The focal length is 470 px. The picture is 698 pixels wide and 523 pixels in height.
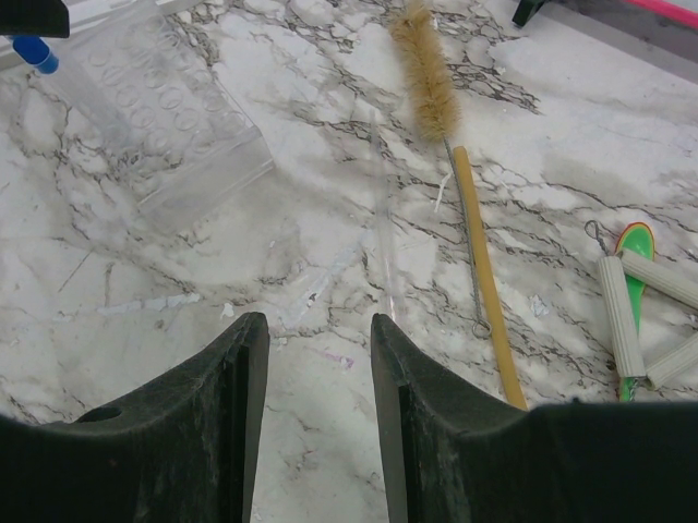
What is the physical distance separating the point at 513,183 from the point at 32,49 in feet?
0.818

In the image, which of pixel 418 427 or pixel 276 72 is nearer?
pixel 418 427

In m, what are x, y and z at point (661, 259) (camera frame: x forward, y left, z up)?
(0.243, -0.158, 0.001)

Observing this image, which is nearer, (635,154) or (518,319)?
(518,319)

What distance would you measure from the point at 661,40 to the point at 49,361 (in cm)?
39.9

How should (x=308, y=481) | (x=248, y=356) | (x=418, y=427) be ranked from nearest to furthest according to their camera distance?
(x=418, y=427)
(x=248, y=356)
(x=308, y=481)

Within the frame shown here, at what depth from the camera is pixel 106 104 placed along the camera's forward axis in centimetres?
30.6

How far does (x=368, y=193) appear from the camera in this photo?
0.269 meters

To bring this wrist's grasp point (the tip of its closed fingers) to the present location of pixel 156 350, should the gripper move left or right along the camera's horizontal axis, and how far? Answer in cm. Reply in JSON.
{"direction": "left", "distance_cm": 9.3}

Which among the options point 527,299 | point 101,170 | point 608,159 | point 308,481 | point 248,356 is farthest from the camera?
point 101,170

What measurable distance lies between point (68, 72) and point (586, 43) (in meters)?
0.340

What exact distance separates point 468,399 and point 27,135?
34.0cm

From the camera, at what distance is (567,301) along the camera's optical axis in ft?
0.786

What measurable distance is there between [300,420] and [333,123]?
0.171 meters

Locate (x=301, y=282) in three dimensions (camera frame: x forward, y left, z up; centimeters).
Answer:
(25.4, 2.6, -1.1)

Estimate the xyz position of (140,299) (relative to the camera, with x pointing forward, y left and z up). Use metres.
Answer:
(0.259, 0.116, -0.021)

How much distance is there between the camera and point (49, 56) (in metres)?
0.219

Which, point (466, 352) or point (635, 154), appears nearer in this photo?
point (466, 352)

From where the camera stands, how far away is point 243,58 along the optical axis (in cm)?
31.0

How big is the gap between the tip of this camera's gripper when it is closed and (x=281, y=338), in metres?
0.101

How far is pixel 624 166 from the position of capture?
262mm

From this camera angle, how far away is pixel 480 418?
0.069 metres

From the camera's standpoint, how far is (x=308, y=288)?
253 mm

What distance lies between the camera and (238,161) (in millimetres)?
282

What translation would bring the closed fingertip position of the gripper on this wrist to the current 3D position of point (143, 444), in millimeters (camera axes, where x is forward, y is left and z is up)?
(-96, 14, -1)

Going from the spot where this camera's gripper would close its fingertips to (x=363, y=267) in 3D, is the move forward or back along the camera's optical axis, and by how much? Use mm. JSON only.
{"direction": "forward", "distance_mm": 106}

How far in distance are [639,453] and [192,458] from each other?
0.061m
